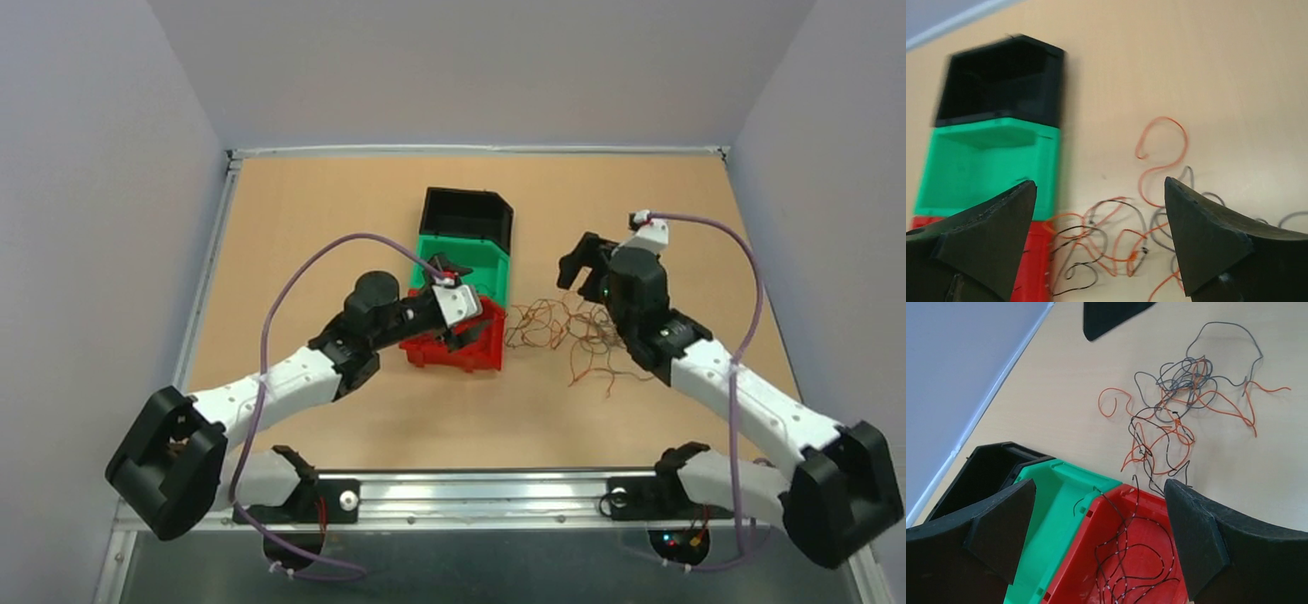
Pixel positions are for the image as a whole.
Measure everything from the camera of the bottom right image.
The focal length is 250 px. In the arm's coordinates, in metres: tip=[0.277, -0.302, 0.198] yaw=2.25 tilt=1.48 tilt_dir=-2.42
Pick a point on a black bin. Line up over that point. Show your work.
Black bin: pixel (975, 475)
Going straight down, the gripper lands at: (1164, 547)
Offset right in the picture ≈ -0.276 m
Offset up in the picture ≈ 0.121 m
Picture right, in the arm's axes = (cos(yaw), sin(yaw)) = (cos(2.25), sin(2.25)) = (-0.628, 0.778)
Picture up, in the arm's axes = (-sin(yaw), cos(yaw)) = (-0.778, -0.628)
Move = offset right × picture right + offset up × picture up = -0.276 × (-0.628, 0.778) + 0.121 × (-0.778, -0.628) = (0.079, -0.291) m
New position = tip + move = (0.277, -0.302) + (0.079, -0.291) = (0.356, -0.593) m
Length of the move = √(0.079² + (-0.291)²) = 0.302 m
Lined up before the move (within 0.02 m)? 0.302 ≥ 0.02, so no
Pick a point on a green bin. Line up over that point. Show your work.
Green bin: pixel (1060, 516)
Going straight down, the gripper lands at: (1164, 547)
Offset right in the picture ≈ -0.145 m
Offset up in the picture ≈ 0.056 m
Picture right, in the arm's axes = (cos(yaw), sin(yaw)) = (cos(2.25), sin(2.25)) = (-0.628, 0.778)
Picture up, in the arm's axes = (-sin(yaw), cos(yaw)) = (-0.778, -0.628)
Move = offset right × picture right + offset up × picture up = -0.145 × (-0.628, 0.778) + 0.056 × (-0.778, -0.628) = (0.047, -0.148) m
New position = tip + move = (0.277, -0.302) + (0.047, -0.148) = (0.324, -0.450) m
Length of the move = √(0.047² + (-0.148)²) = 0.155 m
Lined up before the move (within 0.02 m)? 0.155 ≥ 0.02, so no
